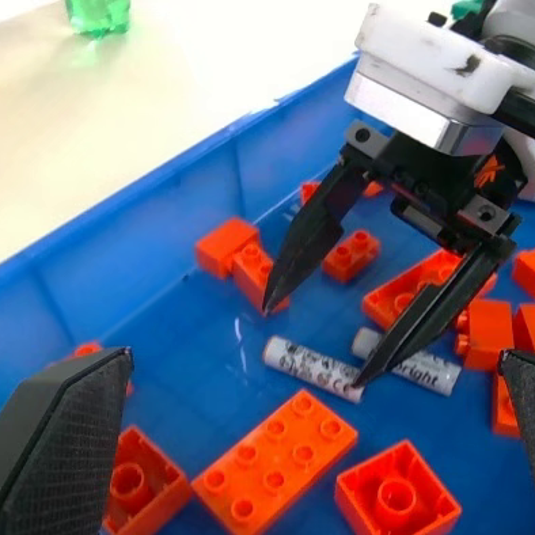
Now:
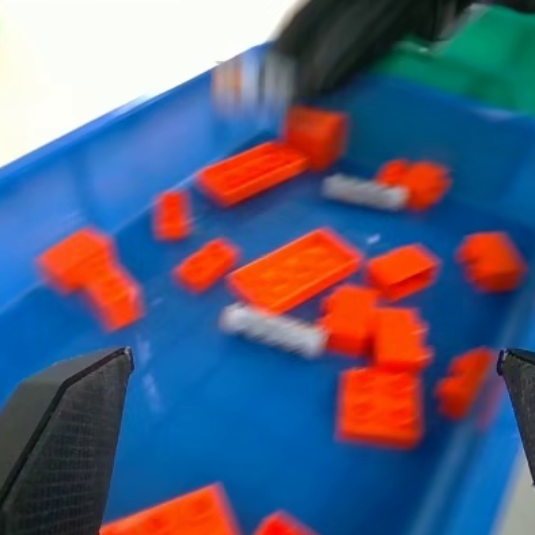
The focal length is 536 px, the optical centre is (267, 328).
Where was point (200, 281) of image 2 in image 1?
[345, 270]
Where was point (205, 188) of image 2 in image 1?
hidden
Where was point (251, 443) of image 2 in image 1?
[400, 431]
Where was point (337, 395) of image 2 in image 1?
[485, 390]
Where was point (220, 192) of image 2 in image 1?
hidden
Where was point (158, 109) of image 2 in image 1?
[305, 101]
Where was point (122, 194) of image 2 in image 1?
[268, 185]
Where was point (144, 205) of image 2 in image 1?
[286, 195]
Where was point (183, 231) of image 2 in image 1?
hidden
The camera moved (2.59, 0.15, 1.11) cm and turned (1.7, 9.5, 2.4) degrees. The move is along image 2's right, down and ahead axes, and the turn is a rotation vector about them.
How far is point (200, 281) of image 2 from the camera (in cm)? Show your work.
In image 1: (345, 270)
Lens distortion: small
With the camera's turn undone = (345, 270) rotated by (-1.7, -9.5, -2.4) degrees = (253, 285)
Parallax in x = 253 − 200 = 53 px
Pixels from centre = 253 − 267 = -14 px
Depth = (focal length × move right − pixels from centre × move ahead) ÷ parallax = (536 × 2.59 − (-14) × 1.11) ÷ 53 = (1388.24 − (-15.54)) ÷ 53 = 1403.78 ÷ 53 = 26.5 cm
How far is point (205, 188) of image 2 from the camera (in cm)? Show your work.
In image 1: hidden, so can't triangulate
Depth by eye ≈ 31.3 cm
